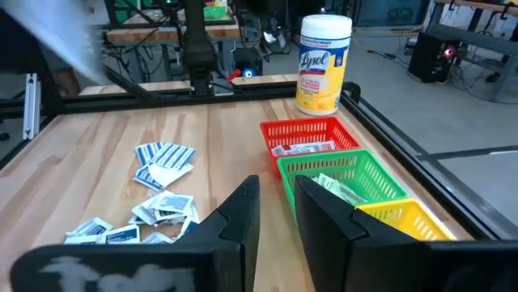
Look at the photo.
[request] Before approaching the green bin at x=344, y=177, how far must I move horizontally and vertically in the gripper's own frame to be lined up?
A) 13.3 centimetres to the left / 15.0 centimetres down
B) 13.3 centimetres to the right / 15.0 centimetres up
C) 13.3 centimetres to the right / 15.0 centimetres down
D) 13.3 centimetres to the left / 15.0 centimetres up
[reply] C)
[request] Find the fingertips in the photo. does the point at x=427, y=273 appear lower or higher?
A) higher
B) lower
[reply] B)
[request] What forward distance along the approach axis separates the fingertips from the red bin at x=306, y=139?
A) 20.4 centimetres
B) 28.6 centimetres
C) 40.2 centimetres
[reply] C)
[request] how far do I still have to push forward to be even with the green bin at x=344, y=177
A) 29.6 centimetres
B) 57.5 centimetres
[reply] A)
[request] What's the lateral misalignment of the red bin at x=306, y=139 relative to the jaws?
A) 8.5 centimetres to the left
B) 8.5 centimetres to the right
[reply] B)
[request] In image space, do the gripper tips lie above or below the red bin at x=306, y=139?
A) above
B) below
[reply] B)
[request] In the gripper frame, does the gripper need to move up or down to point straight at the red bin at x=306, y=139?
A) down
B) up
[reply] A)
